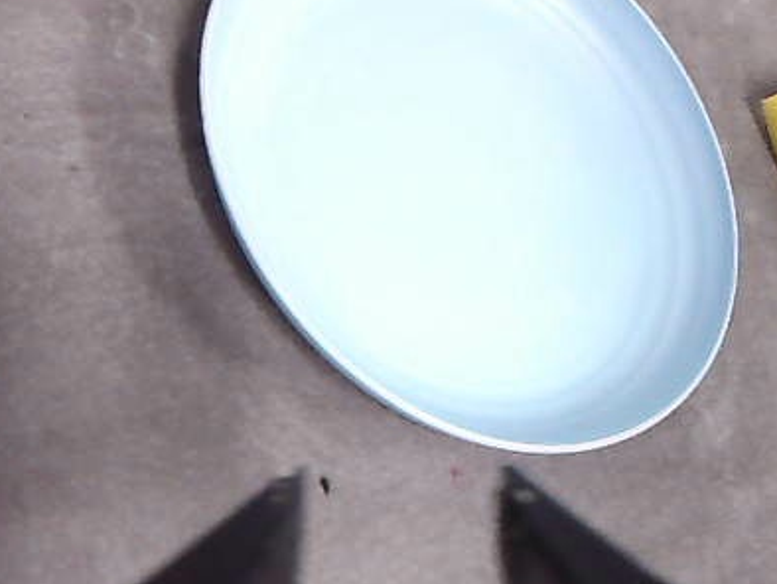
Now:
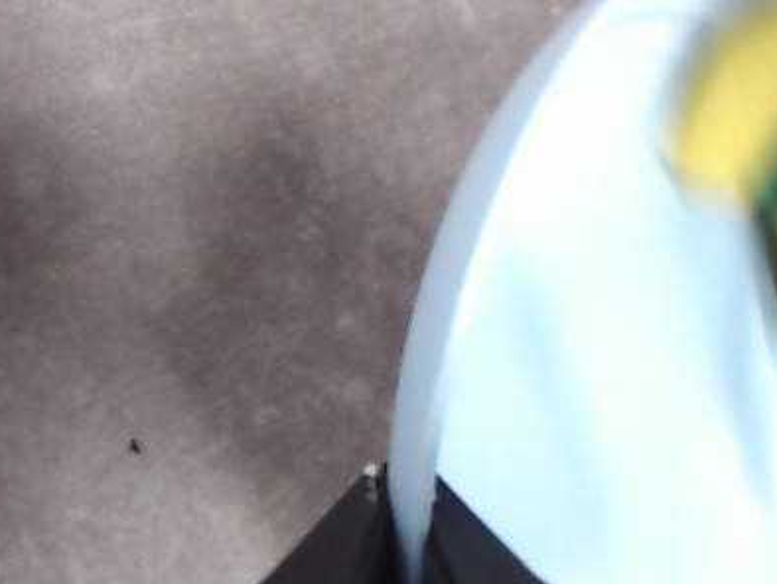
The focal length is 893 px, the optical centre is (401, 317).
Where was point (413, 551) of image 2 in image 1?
on the gripper
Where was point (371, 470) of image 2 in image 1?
on the gripper
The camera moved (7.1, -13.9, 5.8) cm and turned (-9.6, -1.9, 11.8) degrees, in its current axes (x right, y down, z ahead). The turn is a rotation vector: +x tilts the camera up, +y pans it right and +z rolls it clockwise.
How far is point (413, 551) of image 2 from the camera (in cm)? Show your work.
Same point in image 1: it moves with the camera, so can't triangulate
Estimated depth ≈ 11.0 cm
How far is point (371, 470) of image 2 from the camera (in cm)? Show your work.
Same point in image 1: it moves with the camera, so can't triangulate
Estimated depth ≈ 13.0 cm
